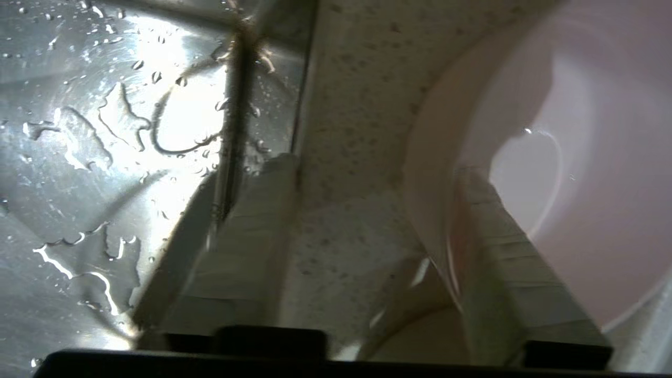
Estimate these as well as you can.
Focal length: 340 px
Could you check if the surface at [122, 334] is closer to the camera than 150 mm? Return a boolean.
False
